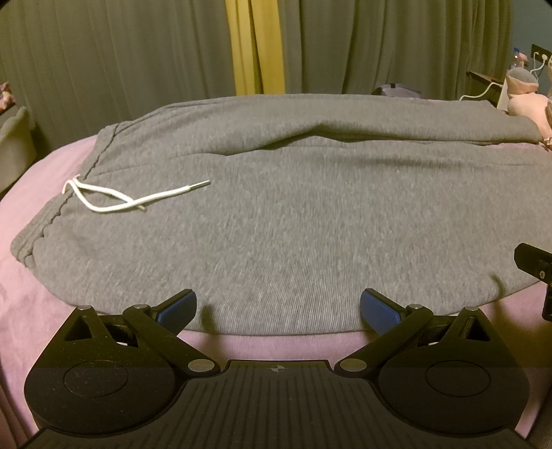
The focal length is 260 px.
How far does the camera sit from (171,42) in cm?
86.9

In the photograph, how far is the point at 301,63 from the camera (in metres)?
1.01

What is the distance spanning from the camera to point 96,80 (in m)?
0.90

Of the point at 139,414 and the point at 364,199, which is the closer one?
the point at 139,414

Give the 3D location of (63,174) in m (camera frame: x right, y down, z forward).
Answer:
(-0.432, -0.119, 0.375)

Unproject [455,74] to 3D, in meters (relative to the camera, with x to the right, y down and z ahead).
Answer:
(1.102, -0.978, 1.067)

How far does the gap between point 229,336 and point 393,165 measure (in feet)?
0.77

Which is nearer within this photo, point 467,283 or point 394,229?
point 467,283

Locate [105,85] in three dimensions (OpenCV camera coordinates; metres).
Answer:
(-0.881, -0.759, 0.933)

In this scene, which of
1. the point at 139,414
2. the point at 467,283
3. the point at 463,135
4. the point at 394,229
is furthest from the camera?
the point at 463,135

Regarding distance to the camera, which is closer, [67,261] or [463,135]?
[67,261]

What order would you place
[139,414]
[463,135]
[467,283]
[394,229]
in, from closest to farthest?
1. [139,414]
2. [467,283]
3. [394,229]
4. [463,135]

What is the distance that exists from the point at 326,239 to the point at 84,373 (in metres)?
0.19

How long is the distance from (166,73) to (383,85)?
1.12 meters

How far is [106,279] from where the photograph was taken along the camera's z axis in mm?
181

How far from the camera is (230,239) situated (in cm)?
21.3

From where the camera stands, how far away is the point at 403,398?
4.6 centimetres

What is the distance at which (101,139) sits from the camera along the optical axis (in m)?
0.40

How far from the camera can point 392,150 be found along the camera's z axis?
271 mm

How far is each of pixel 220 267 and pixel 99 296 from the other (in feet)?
0.35

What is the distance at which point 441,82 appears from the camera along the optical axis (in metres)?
1.11

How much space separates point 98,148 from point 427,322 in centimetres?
52.5
